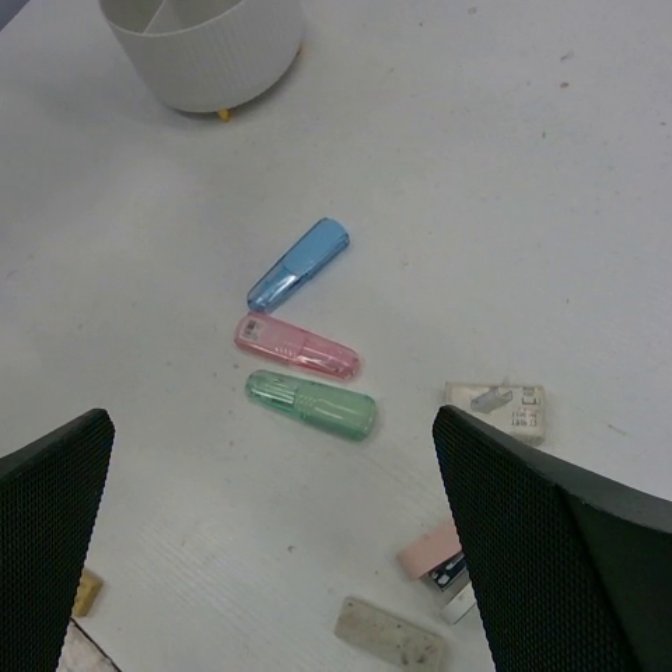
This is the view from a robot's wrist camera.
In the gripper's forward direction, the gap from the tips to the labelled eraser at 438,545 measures 2 centimetres.
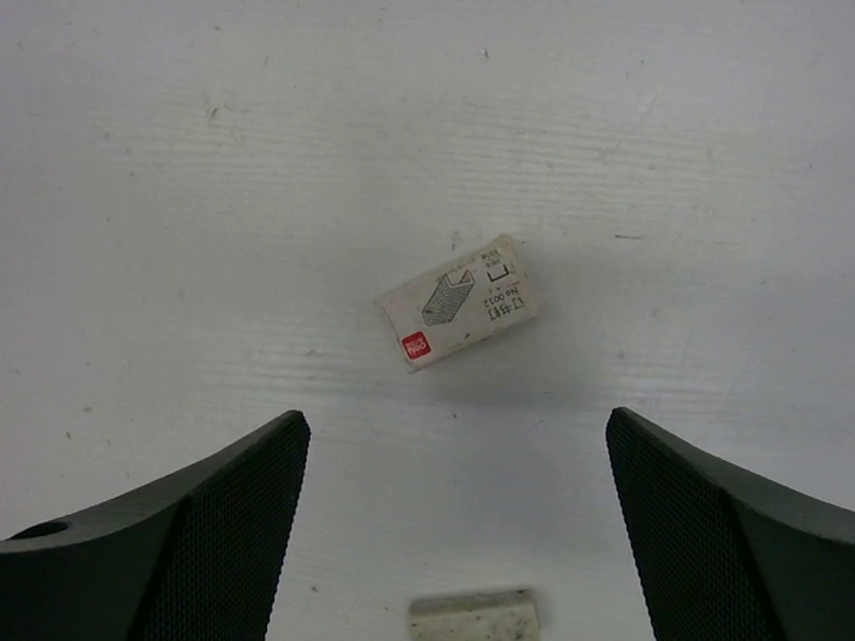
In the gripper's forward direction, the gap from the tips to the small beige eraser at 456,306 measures 6 centimetres.
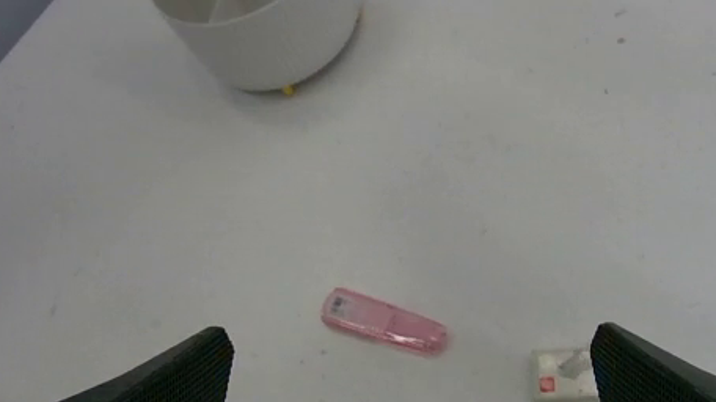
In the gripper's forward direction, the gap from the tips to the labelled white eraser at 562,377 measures 9 centimetres.
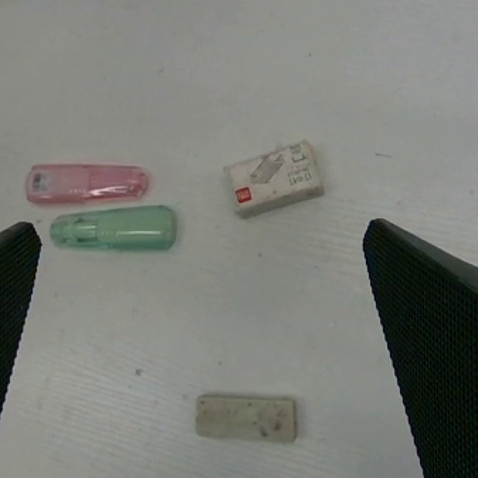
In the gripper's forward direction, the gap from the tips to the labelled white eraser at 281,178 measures 12 centimetres.
